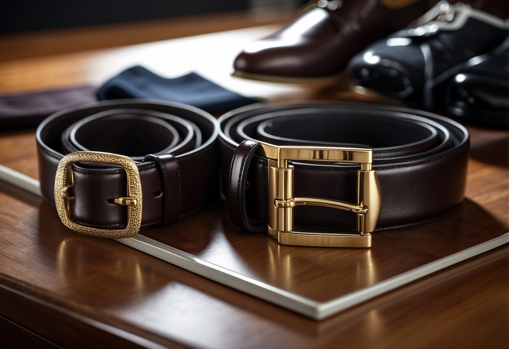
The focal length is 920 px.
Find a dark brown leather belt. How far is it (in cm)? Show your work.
Position in the image: (339, 170)
Endpoints: (223, 172), (465, 167)
Span in the image = √((465 - 223)² + (172 - 167)²) = 242 px
True span ≈ 11.9 cm
Distance from the camera = focal length · true span / span in the image = 920 · 11.9 / 242 = 45.2 cm
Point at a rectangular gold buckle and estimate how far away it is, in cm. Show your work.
Position in the image: (289, 202)
Endpoints: (269, 183), (379, 211)
Span in the image = √((379 - 269)² + (211 - 183)²) = 114 px
True span ≈ 5.3 cm
Distance from the camera = focal length · true span / span in the image = 920 · 5.3 / 114 = 42.8 cm
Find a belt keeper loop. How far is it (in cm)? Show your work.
Position in the image: (240, 186)
Endpoints: (241, 143), (245, 229)
Span in the image = √((245 - 241)² + (229 - 143)²) = 86 px
True span ≈ 4.2 cm
Distance from the camera = focal length · true span / span in the image = 920 · 4.2 / 86 = 44.9 cm
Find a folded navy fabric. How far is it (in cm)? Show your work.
Position in the image: (172, 90)
Endpoints: (106, 82), (256, 100)
Span in the image = √((256 - 106)² + (100 - 82)²) = 151 px
True span ≈ 11.4 cm
Distance from the camera = focal length · true span / span in the image = 920 · 11.4 / 151 = 69.5 cm
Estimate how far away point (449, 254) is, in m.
0.435
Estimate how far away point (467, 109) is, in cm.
63.1
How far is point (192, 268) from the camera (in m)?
0.424
